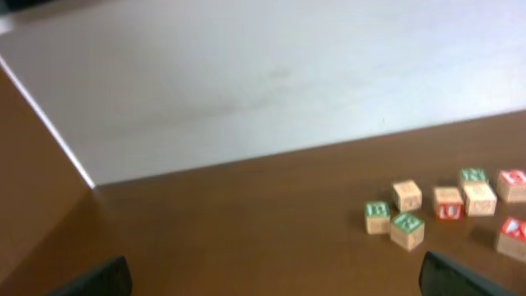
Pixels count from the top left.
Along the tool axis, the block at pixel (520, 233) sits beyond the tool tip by 7.5 inches.
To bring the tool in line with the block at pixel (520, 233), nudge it right.
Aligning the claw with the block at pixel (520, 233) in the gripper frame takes 10.7 inches right and 5.5 inches down.
